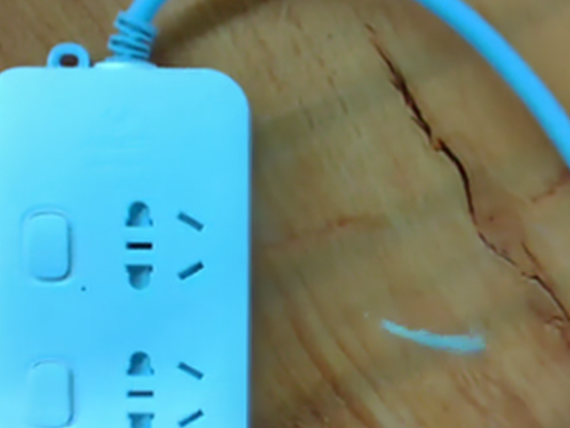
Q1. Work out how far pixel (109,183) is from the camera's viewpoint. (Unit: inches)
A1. It's roughly 9.7 inches from the lens.

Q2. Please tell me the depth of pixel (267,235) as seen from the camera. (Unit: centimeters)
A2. It's roughly 27.9 centimeters from the lens.

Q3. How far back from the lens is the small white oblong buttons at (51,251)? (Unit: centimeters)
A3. I'd say 24.8 centimeters.

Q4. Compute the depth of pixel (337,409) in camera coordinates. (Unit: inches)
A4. Its depth is about 11.2 inches.

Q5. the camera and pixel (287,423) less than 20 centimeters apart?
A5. No

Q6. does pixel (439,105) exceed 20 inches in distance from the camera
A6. No

